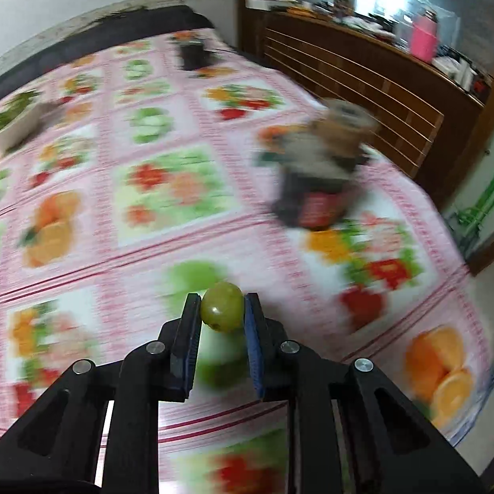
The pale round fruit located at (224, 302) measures 2 centimeters across.
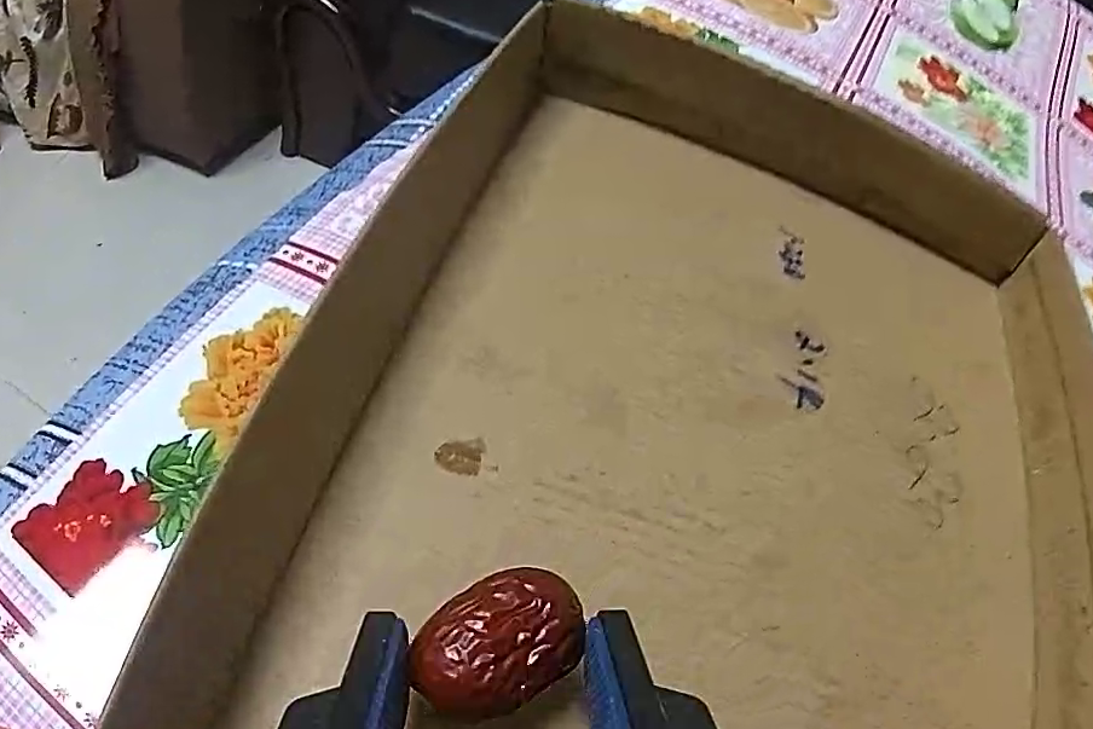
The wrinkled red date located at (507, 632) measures 2 centimeters across.
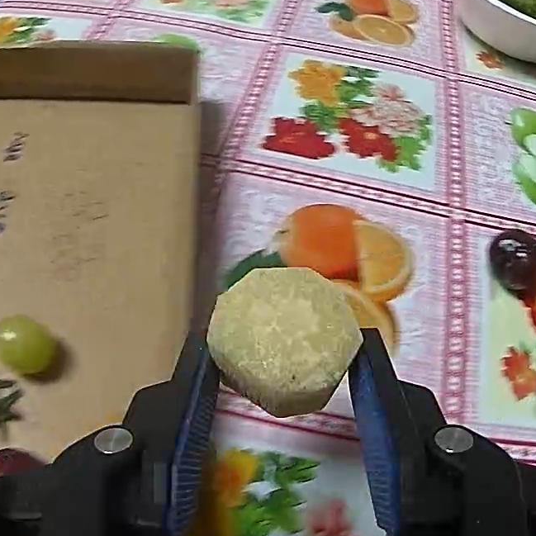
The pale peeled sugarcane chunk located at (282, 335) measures 3 centimeters across.
